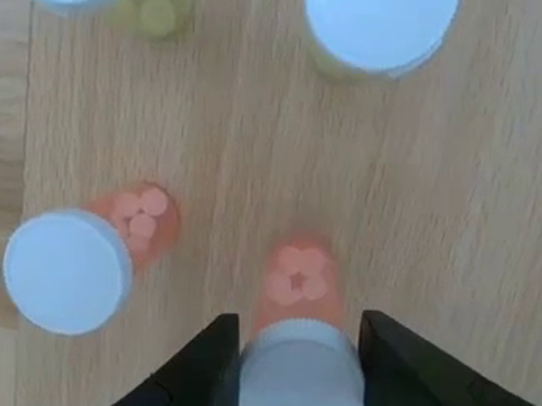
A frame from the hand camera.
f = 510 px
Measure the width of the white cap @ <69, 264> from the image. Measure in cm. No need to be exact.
3 cm

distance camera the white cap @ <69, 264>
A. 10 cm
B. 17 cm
A. 10 cm

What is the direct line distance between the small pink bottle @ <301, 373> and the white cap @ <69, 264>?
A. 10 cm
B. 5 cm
B. 5 cm

